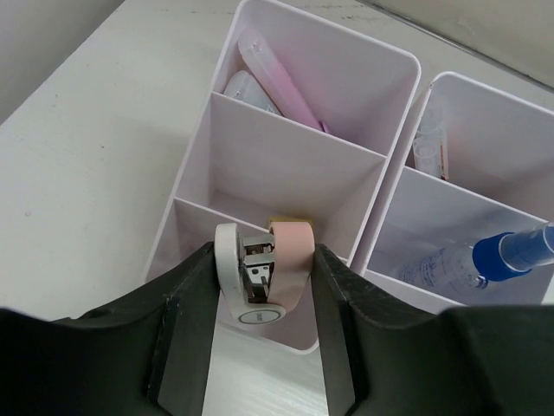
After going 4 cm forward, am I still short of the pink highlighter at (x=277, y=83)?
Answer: yes
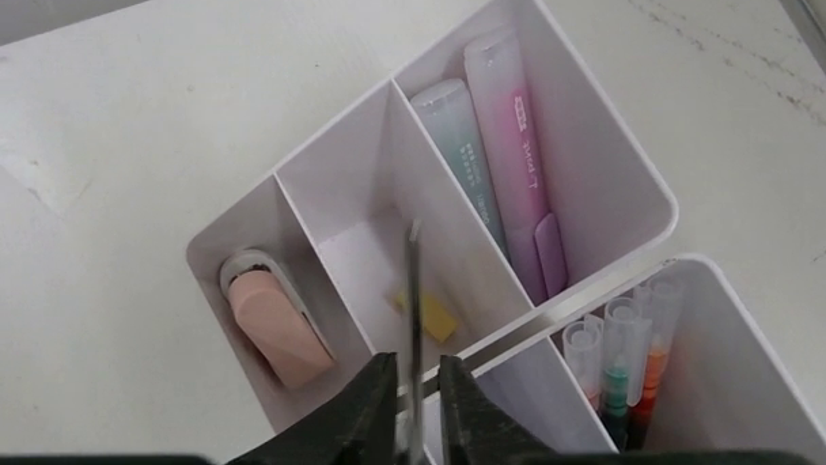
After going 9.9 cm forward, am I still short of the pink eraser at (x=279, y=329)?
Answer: no
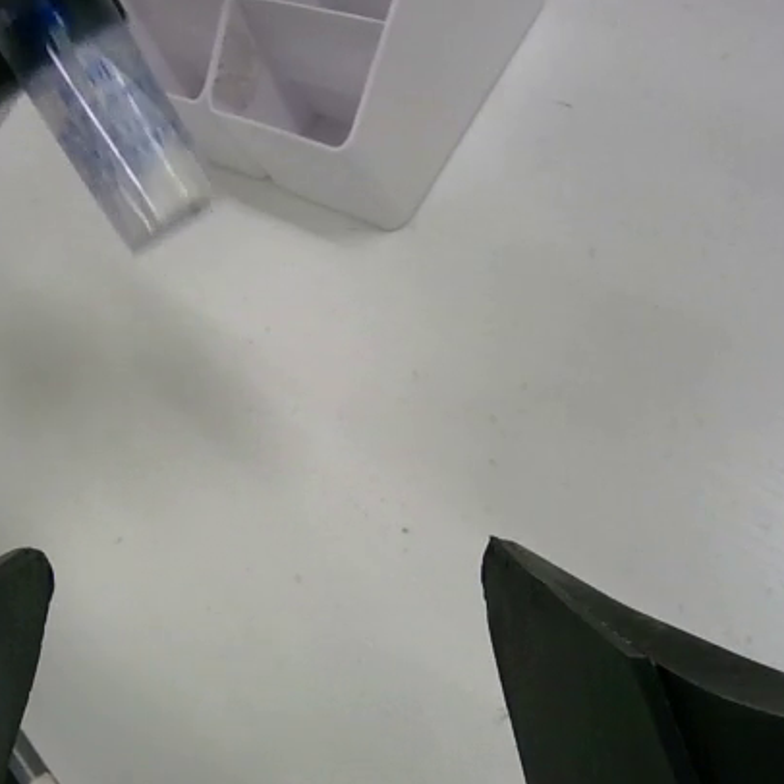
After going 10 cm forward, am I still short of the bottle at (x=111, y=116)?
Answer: yes
